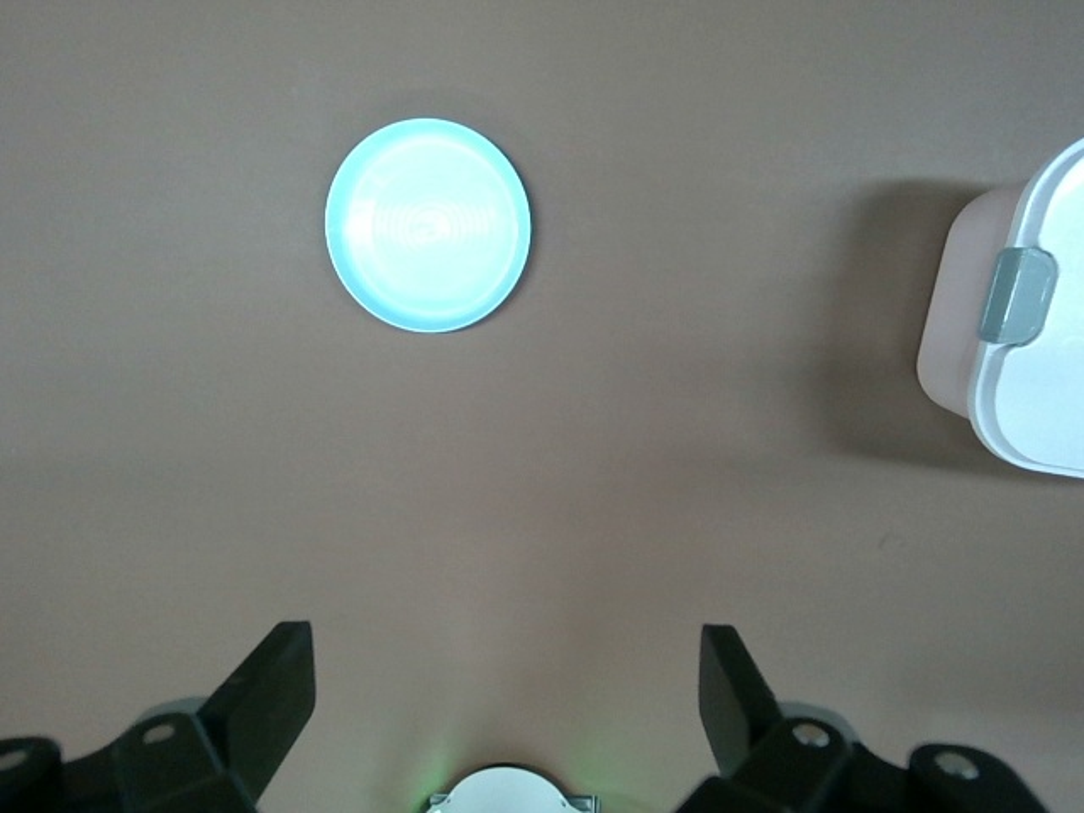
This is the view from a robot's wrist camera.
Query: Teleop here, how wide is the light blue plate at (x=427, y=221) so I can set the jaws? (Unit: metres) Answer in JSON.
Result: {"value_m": 0.183}
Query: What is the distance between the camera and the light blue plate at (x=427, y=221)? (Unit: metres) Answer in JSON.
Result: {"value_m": 0.593}
